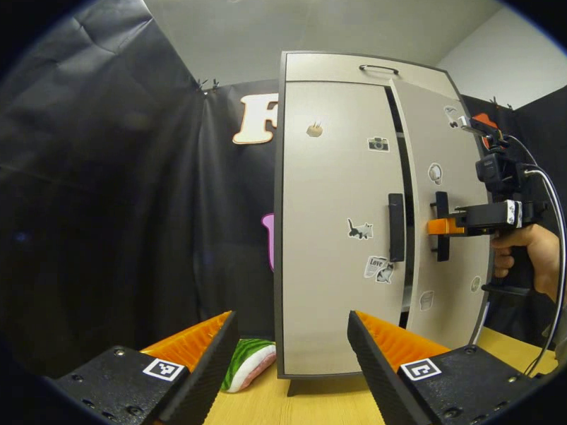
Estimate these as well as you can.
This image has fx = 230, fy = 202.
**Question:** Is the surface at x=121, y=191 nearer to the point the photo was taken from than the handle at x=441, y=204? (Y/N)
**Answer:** N

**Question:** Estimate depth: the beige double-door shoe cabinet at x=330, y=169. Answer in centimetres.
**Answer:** around 43.3 cm

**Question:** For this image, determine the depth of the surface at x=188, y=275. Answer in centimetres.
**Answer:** around 82.0 cm

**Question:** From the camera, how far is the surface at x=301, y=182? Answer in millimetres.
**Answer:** around 433 mm

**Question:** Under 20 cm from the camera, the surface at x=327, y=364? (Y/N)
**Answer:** N

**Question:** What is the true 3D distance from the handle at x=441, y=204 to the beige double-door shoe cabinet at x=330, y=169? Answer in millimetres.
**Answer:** around 234 mm

